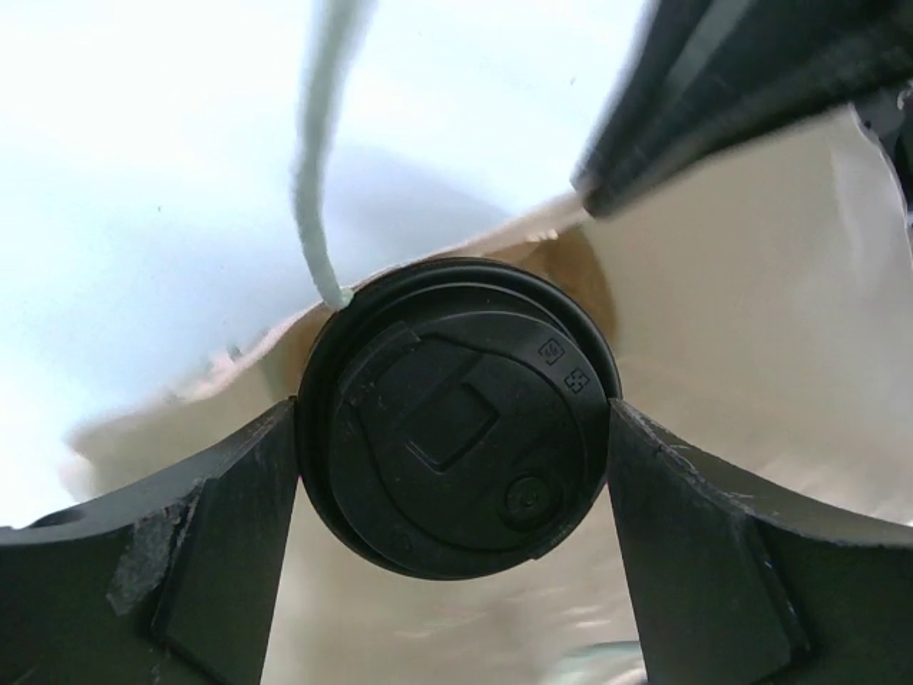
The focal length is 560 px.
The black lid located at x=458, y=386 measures 2.9 inches across.
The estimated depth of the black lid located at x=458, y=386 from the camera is 4.9 inches.
